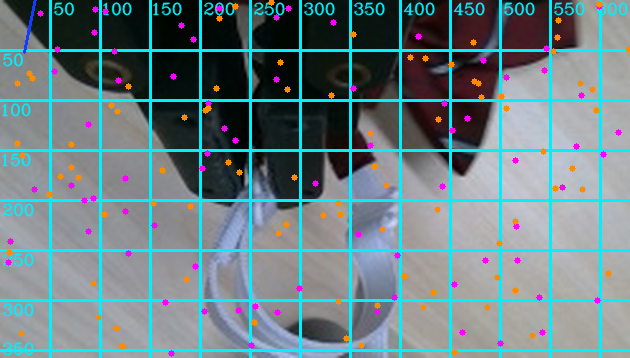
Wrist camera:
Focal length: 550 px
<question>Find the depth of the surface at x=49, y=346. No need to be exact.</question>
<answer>205 mm</answer>
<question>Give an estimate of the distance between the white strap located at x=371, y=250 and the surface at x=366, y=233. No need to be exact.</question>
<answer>5 mm</answer>
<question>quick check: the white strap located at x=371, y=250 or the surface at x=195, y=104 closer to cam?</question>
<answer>the surface at x=195, y=104</answer>
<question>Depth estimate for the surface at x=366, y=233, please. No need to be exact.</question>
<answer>140 mm</answer>
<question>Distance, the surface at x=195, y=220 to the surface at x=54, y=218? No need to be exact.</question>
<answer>51 mm</answer>
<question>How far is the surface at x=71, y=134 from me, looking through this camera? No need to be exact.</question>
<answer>199 mm</answer>
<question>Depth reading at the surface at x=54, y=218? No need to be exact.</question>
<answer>201 mm</answer>
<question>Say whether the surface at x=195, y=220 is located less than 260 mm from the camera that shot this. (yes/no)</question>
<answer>yes</answer>
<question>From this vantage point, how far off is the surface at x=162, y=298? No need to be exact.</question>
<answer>211 mm</answer>
